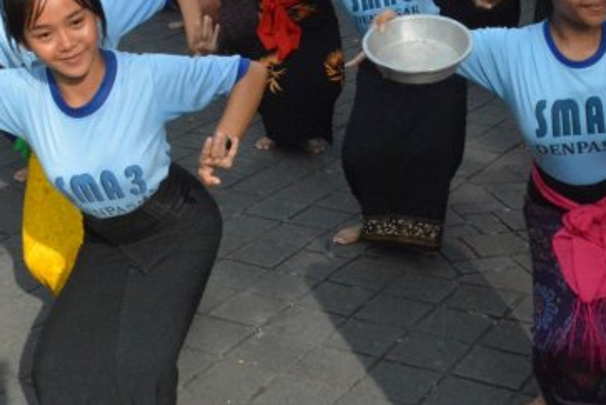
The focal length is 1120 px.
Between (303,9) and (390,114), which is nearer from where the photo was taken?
(390,114)

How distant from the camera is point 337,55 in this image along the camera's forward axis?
6.49 m

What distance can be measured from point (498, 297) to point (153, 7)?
1858 millimetres

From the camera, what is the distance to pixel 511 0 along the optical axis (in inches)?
308

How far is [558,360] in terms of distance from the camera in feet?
11.4

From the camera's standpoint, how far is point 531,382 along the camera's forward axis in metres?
4.10

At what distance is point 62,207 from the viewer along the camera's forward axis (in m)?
3.73

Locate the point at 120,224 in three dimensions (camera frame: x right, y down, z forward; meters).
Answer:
(-0.54, 0.06, 3.33)

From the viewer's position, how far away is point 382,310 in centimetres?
464

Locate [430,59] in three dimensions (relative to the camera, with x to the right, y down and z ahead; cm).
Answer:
(40, -45, 352)

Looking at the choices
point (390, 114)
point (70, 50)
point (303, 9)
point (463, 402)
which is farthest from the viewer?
point (303, 9)

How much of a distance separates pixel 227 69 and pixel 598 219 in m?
1.20

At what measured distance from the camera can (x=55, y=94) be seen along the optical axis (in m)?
3.27

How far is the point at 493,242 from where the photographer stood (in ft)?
17.4

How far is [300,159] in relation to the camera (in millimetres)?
6563

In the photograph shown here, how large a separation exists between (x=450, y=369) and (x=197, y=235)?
1.28 metres

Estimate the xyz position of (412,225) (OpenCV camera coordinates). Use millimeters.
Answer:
(481, 101, 5015)

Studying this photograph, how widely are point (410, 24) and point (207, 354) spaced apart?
5.04 feet

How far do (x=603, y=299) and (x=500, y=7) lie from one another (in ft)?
15.4

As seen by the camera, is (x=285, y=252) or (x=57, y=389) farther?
(x=285, y=252)

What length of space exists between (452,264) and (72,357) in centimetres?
236

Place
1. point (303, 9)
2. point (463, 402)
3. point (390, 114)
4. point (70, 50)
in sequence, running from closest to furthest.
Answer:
1. point (70, 50)
2. point (463, 402)
3. point (390, 114)
4. point (303, 9)

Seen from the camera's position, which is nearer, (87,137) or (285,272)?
(87,137)
